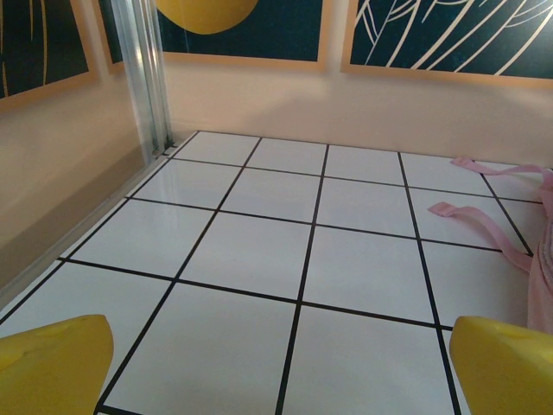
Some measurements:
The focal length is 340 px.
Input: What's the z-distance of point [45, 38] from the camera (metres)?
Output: approximately 0.330 m
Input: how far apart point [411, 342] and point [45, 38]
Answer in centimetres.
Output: approximately 41.9 cm
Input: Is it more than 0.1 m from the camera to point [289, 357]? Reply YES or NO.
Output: YES
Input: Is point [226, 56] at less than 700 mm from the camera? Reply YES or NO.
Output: YES
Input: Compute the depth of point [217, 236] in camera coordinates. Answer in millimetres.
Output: approximately 317 mm
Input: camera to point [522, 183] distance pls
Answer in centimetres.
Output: approximately 41.5 cm
